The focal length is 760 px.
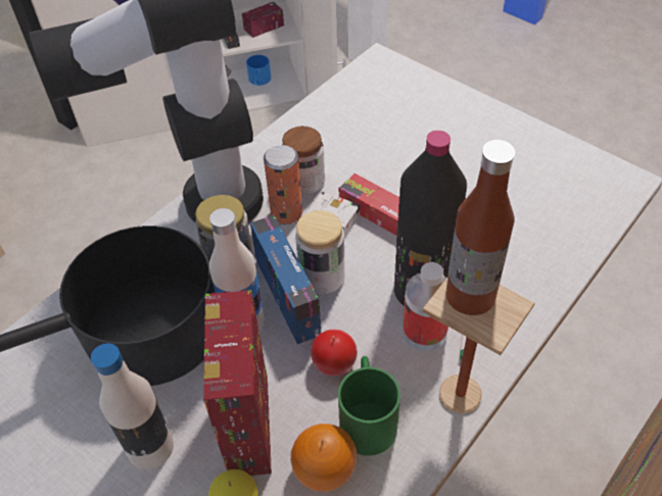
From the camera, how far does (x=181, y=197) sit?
4.265 ft

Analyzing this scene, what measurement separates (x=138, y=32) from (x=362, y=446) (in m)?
0.62

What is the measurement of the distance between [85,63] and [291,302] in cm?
44.3

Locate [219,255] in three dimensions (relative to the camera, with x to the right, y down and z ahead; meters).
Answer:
(-0.144, 0.010, 0.994)

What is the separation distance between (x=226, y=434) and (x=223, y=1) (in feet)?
1.76

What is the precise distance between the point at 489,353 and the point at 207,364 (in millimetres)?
437

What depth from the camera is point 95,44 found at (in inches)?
41.72

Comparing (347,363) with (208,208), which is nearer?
(347,363)

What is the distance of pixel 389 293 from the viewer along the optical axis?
116.0 centimetres

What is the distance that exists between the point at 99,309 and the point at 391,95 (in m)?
0.67

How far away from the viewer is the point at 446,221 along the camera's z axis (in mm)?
982

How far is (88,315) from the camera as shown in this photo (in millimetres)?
1131

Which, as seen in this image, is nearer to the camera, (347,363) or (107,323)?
(347,363)

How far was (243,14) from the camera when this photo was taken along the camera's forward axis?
8.803 ft

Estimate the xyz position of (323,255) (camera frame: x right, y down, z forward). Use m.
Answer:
(-0.011, 0.011, 1.084)

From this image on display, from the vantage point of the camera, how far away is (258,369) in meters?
0.92

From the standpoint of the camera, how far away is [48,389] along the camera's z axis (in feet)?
3.52

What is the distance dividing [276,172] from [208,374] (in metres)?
0.41

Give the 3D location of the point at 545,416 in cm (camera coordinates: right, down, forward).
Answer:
(58.4, 46.2, 204.0)

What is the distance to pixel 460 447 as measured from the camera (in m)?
1.00
